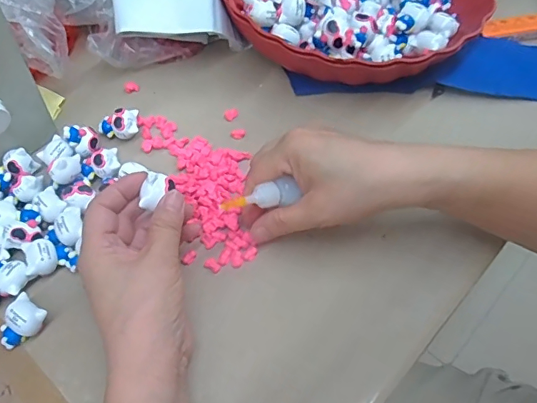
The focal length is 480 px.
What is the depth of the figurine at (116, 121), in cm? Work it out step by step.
Edges: (98, 125), (138, 125)
True size ≈ 3.4 cm
Size in the image = 138 - 98 = 40 px
Distance = focal length * true size / size in the image = 480 * 3.4 / 40 = 40.8 cm
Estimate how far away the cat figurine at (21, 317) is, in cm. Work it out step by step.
Edges: (44, 309), (5, 348)
True size ≈ 3.7 cm
Size in the image = sqrt((44 - 5)^2 + (348 - 309)^2) = 55 px
Distance = focal length * true size / size in the image = 480 * 3.7 / 55 = 32.3 cm
